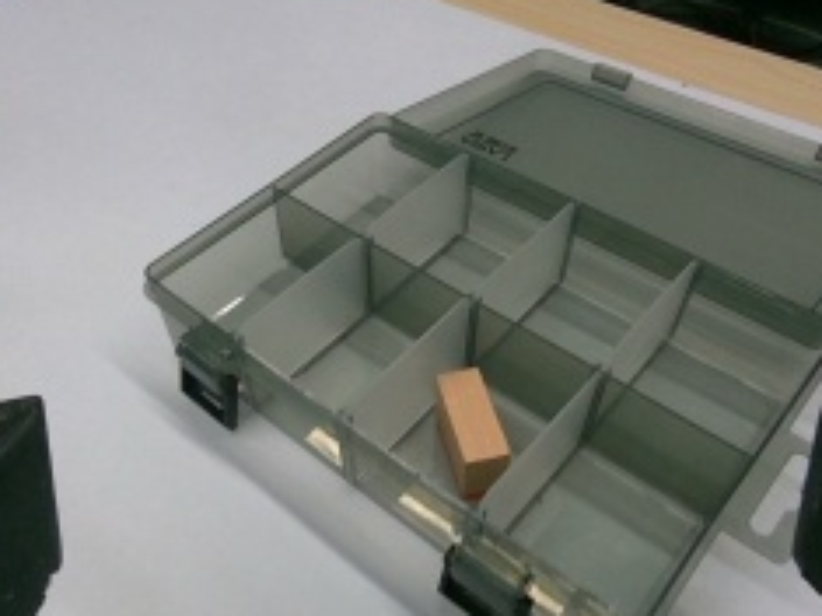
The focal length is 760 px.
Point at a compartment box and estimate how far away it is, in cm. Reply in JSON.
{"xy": [564, 232], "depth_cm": 28.5}
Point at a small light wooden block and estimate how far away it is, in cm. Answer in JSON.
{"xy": [473, 432], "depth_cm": 23.7}
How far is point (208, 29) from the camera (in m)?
0.461
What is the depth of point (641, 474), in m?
0.249
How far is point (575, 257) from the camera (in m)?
0.300
